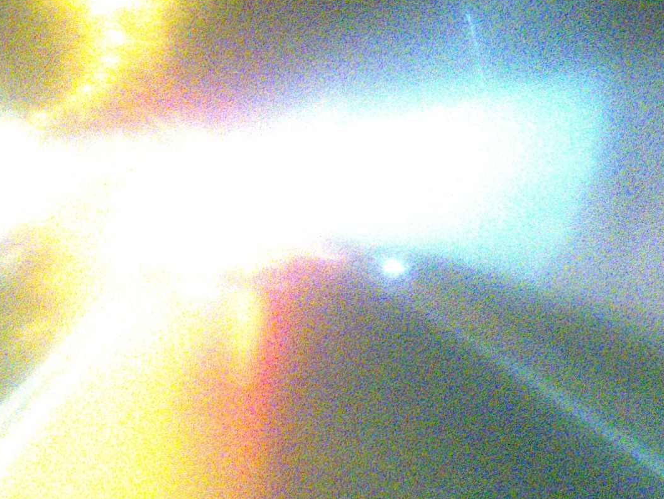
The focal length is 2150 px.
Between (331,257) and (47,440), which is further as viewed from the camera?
(331,257)

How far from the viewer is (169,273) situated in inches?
1228

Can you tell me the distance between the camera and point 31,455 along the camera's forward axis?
11.7 meters

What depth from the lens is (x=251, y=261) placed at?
102ft

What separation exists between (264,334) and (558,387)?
1566 centimetres

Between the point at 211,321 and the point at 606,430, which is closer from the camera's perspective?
the point at 606,430

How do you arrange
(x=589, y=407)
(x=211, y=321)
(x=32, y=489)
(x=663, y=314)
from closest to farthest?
1. (x=32, y=489)
2. (x=589, y=407)
3. (x=663, y=314)
4. (x=211, y=321)

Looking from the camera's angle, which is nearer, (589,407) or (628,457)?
(628,457)

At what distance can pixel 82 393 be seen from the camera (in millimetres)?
15420

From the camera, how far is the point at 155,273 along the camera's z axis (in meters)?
31.2

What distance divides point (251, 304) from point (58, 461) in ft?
63.5

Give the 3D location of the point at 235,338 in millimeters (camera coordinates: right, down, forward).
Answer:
(-1396, 1265, 31071)

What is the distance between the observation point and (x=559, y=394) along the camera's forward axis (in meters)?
15.3

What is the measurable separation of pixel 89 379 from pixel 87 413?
2199 mm

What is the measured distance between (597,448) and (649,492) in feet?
5.95

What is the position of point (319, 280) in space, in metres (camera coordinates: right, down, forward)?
(-0.18, 0.45, 31.29)

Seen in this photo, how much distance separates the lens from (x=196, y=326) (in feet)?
102

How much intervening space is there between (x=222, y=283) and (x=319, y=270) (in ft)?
4.65

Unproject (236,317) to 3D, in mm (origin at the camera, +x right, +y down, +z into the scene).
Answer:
(-1381, 981, 31267)

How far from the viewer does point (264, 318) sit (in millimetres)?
31217

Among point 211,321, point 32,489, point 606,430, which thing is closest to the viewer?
point 32,489

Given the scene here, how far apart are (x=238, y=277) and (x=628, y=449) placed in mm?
19344

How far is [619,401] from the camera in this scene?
14.3m
